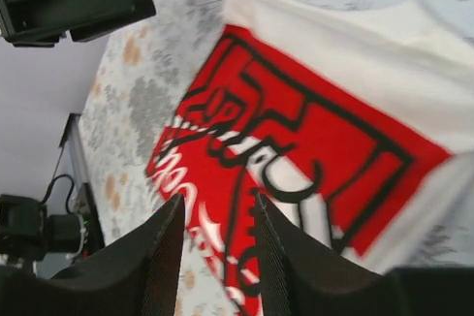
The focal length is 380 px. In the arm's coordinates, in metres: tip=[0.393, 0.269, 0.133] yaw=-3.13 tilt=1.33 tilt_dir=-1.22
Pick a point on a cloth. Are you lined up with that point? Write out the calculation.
Cloth: at (359, 117)
Spot straight below the gripper: (384, 220)
Gap right in the picture: about -0.008 m
Gap up in the picture: about 0.065 m
Picture right, in the arm's axes = (cos(yaw), sin(yaw)) = (cos(-3.13), sin(-3.13)) = (-1.000, -0.012)
Picture up, in the arm's axes = (-sin(yaw), cos(yaw)) = (0.012, -1.000)
Move = gap right * picture right + gap up * picture up = -0.008 * (-1.000, -0.012) + 0.065 * (0.012, -1.000) = (0.009, -0.065) m
New position = tip + move = (0.393, 0.269) + (0.009, -0.065) = (0.402, 0.204) m
Distance to move = sqrt(0.009^2 + (-0.065)^2) = 0.066 m
Lined up (within 0.02 m)? 0.066 >= 0.02, so no
